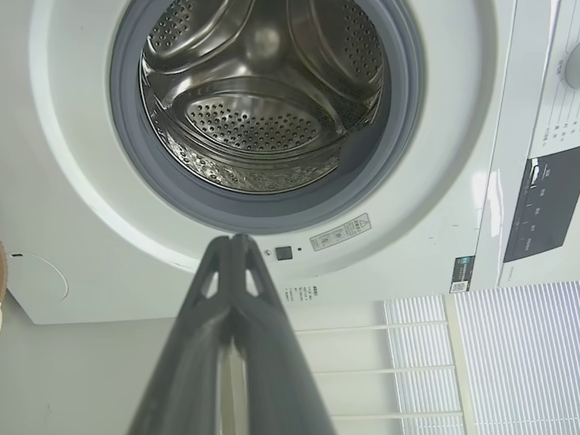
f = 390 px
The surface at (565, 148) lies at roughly 47.3 cm from the camera.
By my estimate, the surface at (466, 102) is 42.9 cm from the camera.
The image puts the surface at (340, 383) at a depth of 174.4 cm.
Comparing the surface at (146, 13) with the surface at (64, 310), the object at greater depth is the surface at (64, 310).
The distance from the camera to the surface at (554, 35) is 39.2 cm.
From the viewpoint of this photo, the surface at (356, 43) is 41.2 cm away.
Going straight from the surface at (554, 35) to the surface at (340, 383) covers 163.2 cm.
